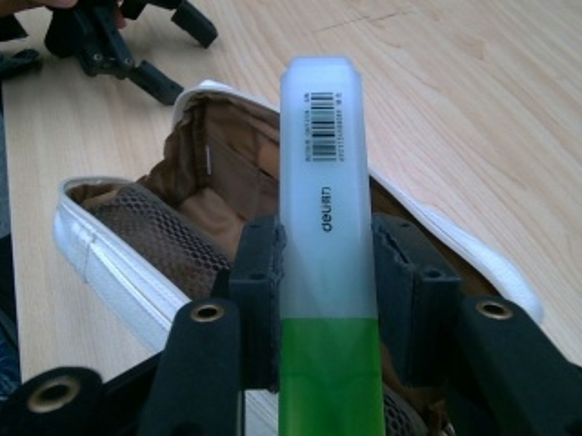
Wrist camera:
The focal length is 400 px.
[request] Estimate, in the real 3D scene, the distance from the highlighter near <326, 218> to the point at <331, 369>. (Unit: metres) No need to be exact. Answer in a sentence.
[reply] In the real scene, the highlighter near <326, 218> and the point at <331, 369> are separated by 0.03 m, point to point.
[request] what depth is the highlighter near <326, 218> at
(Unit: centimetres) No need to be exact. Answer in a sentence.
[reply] Along the camera's viewing axis, the highlighter near <326, 218> is 9 cm out.
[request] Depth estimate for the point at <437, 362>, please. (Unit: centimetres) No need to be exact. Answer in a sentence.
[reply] Seen from the camera, the point at <437, 362> lies at a depth of 7 cm.
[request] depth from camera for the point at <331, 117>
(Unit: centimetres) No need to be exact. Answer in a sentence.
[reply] The distance from the camera to the point at <331, 117> is 10 cm.
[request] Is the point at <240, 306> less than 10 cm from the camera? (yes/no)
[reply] yes
